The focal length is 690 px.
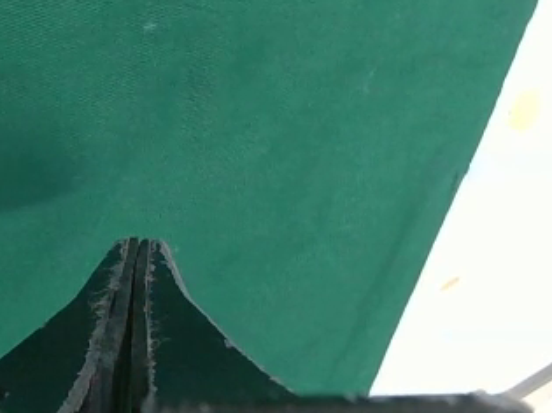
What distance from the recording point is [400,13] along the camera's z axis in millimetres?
187

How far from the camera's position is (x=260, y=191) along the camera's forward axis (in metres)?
0.197

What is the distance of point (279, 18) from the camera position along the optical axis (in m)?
0.167

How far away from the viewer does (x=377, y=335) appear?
10.70 inches

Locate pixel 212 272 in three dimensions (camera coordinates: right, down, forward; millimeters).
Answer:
(-19, 19, 206)

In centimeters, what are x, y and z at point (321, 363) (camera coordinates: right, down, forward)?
(1.6, 5.7, 26.2)

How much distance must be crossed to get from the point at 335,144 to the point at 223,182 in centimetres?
3.7

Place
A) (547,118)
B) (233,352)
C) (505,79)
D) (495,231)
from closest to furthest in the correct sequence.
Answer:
(233,352), (505,79), (547,118), (495,231)

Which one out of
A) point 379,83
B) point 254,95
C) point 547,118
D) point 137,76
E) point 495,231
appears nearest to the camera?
point 137,76

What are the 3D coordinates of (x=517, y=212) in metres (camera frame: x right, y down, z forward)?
(0.092, 0.002, 0.280)

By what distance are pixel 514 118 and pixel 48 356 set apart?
200 mm

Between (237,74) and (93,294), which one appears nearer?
(93,294)

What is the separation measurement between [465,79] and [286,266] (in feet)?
0.262

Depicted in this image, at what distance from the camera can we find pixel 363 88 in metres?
0.196

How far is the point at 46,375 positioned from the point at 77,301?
28mm

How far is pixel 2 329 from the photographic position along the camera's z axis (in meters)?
0.177

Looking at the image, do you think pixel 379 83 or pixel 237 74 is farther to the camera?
pixel 379 83

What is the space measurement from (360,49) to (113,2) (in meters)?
0.073

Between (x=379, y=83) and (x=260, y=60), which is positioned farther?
(x=379, y=83)

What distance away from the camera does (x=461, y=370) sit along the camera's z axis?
1.079 ft

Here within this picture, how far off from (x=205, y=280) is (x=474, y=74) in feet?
0.341

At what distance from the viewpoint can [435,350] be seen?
307 mm

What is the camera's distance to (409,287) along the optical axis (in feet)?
0.869
